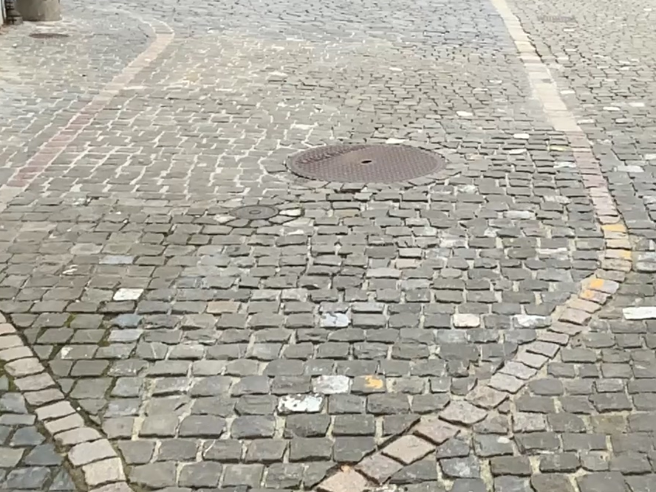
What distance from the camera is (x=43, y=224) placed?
15.0 ft

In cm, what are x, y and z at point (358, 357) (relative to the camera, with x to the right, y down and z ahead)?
(9, 32, 342)

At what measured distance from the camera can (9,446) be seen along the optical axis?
296cm

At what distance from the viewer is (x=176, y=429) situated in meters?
3.03

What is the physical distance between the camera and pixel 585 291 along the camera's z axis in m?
3.85

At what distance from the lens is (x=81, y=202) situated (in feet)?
15.7

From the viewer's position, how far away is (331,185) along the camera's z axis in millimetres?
4999

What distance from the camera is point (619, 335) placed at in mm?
3499

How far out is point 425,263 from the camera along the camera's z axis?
163 inches

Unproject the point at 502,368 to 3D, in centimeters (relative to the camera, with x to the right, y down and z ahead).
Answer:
(49, 35, 332)

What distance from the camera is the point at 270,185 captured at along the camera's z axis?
5002mm

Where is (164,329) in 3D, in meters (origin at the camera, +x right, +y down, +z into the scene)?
(-0.48, 0.25, 3.63)
